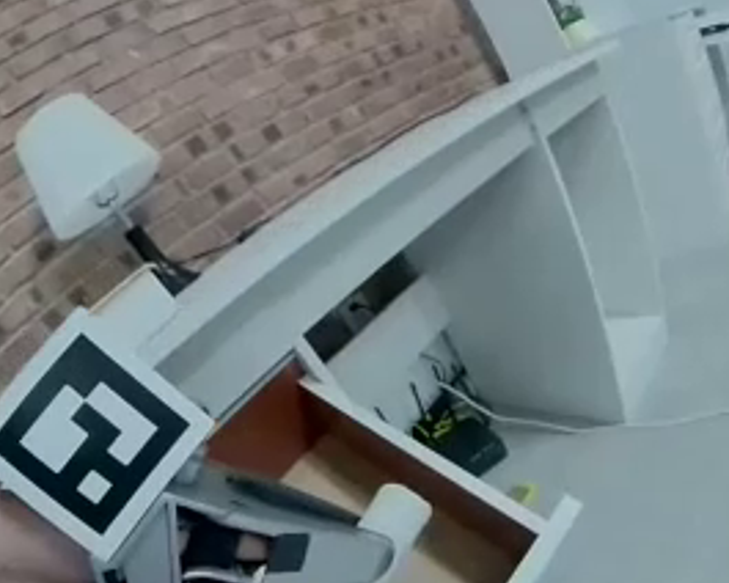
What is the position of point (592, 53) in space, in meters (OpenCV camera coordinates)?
(0.406, -0.454, 0.698)

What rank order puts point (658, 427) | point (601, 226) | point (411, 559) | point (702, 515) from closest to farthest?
point (411, 559), point (702, 515), point (658, 427), point (601, 226)

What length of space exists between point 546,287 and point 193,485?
0.781m

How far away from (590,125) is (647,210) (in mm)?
663

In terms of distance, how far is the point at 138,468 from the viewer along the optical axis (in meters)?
0.120

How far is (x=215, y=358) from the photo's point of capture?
1.159ft

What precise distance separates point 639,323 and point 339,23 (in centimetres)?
113.9

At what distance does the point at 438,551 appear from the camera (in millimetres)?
347

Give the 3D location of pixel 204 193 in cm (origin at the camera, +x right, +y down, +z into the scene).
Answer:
(-34.4, -22.2, 90.2)

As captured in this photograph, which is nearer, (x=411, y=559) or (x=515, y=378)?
(x=411, y=559)

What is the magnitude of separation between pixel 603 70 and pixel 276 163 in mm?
1035

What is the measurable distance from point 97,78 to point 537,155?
2.840 ft

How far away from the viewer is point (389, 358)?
0.975 m

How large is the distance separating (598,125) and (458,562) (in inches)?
35.50

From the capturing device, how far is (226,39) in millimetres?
954

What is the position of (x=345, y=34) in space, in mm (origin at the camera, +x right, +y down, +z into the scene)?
(-53, -729, 1146)

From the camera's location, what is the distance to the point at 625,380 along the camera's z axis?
0.846 m

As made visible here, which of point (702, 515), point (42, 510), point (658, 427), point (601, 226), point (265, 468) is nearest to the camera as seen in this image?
point (42, 510)

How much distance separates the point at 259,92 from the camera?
99.3 cm

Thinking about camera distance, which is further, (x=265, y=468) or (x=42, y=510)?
(x=265, y=468)

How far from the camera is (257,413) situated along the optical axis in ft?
1.305

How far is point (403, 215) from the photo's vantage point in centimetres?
49.4

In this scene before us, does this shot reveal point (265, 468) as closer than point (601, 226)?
Yes
